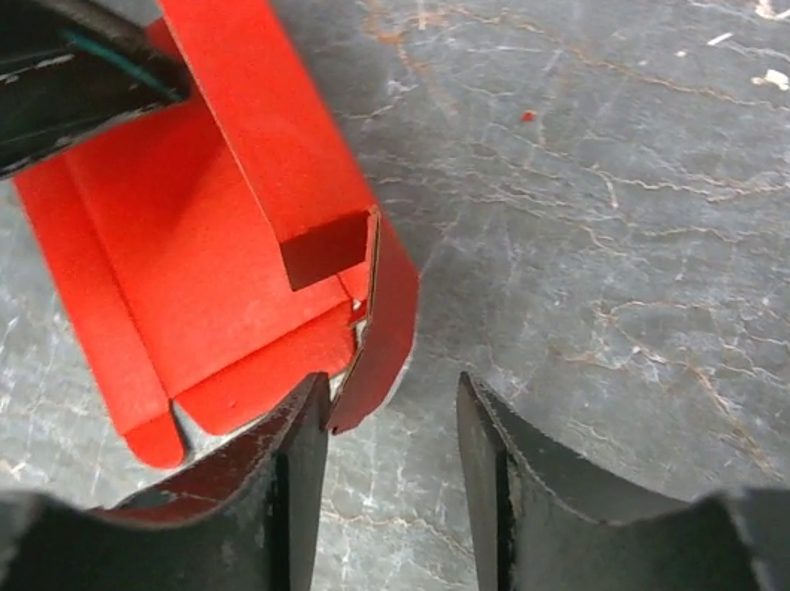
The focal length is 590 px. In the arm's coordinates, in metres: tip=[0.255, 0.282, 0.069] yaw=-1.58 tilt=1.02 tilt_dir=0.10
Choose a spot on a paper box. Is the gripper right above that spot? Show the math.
Paper box: pixel (209, 243)
Going straight down, the gripper lands at: (419, 389)
Gap right in the picture ≈ -0.080 m
Gap up in the picture ≈ 0.056 m
Picture right, in the arm's axes = (cos(yaw), sin(yaw)) = (cos(-1.58), sin(-1.58)) = (-0.009, -1.000)
Picture up, in the arm's axes = (-sin(yaw), cos(yaw)) = (1.000, -0.009)
Move = gap right * picture right + gap up * picture up = -0.080 * (-0.009, -1.000) + 0.056 * (1.000, -0.009) = (0.057, 0.079) m
Target = tip + move = (0.255, 0.282) + (0.057, 0.079) = (0.312, 0.361) m
Length of the move = sqrt(0.057^2 + 0.079^2) = 0.097 m
Lined up (within 0.02 m)? 0.097 >= 0.02, so no
